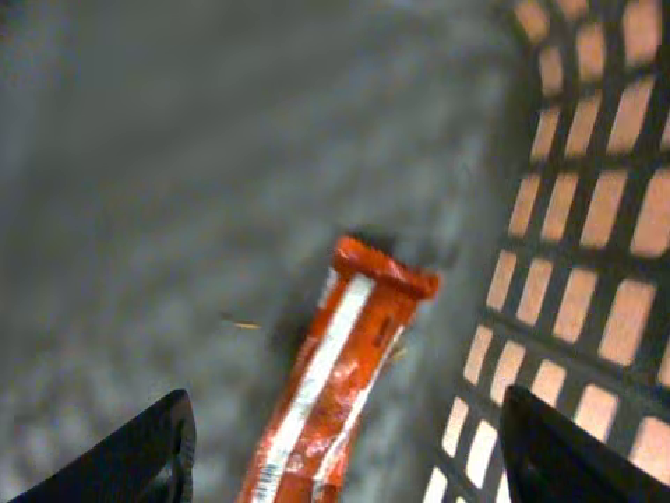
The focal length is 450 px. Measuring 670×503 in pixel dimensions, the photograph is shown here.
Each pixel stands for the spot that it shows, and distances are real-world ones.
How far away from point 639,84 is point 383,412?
0.602ft

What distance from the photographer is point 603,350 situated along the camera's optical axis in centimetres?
14.7

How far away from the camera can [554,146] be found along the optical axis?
19.1cm

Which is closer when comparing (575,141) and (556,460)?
(556,460)

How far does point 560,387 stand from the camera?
15.9 cm

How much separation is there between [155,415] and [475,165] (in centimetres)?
19.1

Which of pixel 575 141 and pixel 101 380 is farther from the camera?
pixel 101 380

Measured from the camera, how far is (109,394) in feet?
0.710

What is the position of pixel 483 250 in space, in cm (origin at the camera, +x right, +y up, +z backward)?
(7.5, 0.0, -22.4)

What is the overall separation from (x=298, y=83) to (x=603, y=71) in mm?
128

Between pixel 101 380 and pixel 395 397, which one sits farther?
pixel 395 397

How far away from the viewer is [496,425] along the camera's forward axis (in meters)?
0.185

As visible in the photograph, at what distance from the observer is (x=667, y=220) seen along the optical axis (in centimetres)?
13.5

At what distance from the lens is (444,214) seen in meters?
0.227

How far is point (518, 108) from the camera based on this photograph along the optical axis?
0.708 ft

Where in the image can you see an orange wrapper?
(342, 348)

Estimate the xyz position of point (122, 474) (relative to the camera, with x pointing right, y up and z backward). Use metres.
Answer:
(-0.031, -0.033, -0.067)

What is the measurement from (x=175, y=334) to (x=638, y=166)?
0.666ft
